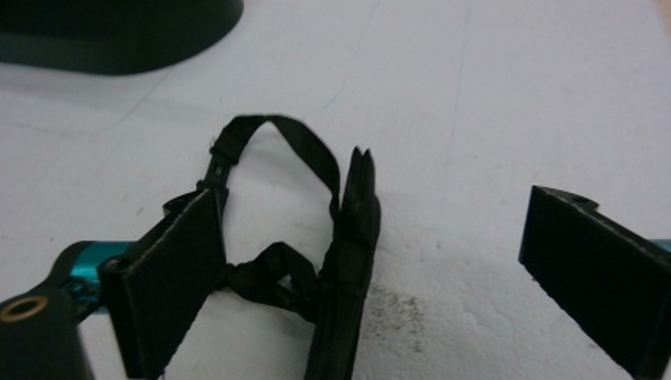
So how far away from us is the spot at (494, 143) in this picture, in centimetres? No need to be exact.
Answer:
18 cm
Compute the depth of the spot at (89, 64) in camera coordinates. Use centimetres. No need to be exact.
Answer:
25 cm
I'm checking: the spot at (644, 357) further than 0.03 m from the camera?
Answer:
Yes
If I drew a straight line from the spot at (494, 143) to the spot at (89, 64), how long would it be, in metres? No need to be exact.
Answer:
0.28 m
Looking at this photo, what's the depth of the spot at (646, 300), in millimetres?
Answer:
62 mm
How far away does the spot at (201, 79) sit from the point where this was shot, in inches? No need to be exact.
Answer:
9 in
